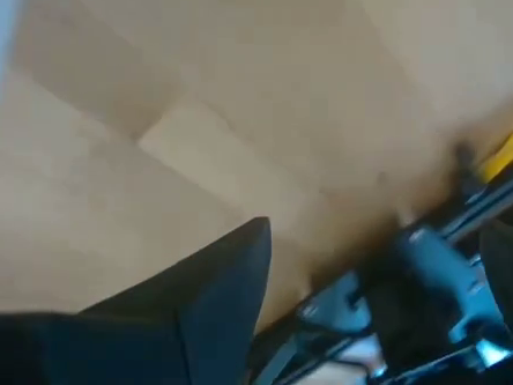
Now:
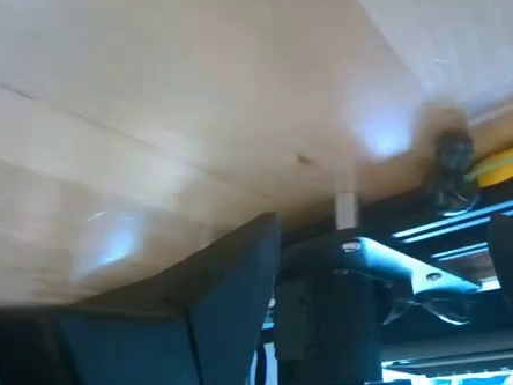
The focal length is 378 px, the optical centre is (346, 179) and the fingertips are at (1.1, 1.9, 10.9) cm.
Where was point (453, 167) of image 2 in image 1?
[469, 166]
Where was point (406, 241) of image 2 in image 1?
[448, 238]
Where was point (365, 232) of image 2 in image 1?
[423, 226]
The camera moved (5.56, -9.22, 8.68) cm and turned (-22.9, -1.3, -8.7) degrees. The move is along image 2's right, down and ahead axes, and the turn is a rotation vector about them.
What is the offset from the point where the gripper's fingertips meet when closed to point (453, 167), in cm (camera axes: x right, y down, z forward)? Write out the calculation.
In image 1: (469, 166)
Lens distortion: small
With the camera's turn undone = (469, 166) rotated by (22.9, 1.3, 8.7) degrees = (503, 26)
Parallax in y = 26 - 167 = -141 px
Pixels from centre = 26 - 179 = -153 px
Depth = (focal length * move down - pixels from centre * move ahead) / parallax = (378 * (-9.22) - (-153) * 8.68) / (-141) = (-3485.16 - (-1328.04)) / (-141) = -2157.12 / (-141) = 15.3 cm
Right of the camera = (x - centre x) * depth / focal length = (453 - 346) * 15.3 / 378 = 4.3 cm
Down from the camera = (y - centre y) * depth / focal length = (167 - 179) * 15.3 / 378 = -0.5 cm
From the fingertips = (right, down, depth) - fingertips = (4.3, -0.5, 15.3) - (1.1, 1.9, 10.9) = (3.2, -2.4, 4.4) cm
Would the fingertips close on that exact spot? no
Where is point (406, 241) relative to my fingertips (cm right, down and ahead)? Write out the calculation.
In image 1: (448, 238)
Lens distortion: small
With the camera's turn undone = (448, 238) rotated by (22.9, 1.3, 8.7) degrees = (460, 101)
Parallax in y = 101 - 241 = -140 px
Pixels from centre = 101 - 179 = -78 px
Depth = (focal length * move down - pixels from centre * move ahead) / parallax = (378 * (-9.22) - (-78) * 8.68) / (-140) = (-3485.16 - (-677.04)) / (-140) = -2808.12 / (-140) = 20.1 cm
Right of the camera = (x - centre x) * depth / focal length = (406 - 346) * 20.1 / 378 = 3.2 cm
Down from the camera = (y - centre y) * depth / focal length = (241 - 179) * 20.1 / 378 = 3.3 cm
From the fingertips = (right, down, depth) - fingertips = (3.2, 3.3, 20.1) - (1.1, 1.9, 10.9) = (2.1, 1.4, 9.2) cm
Would the fingertips close on that exact spot? no
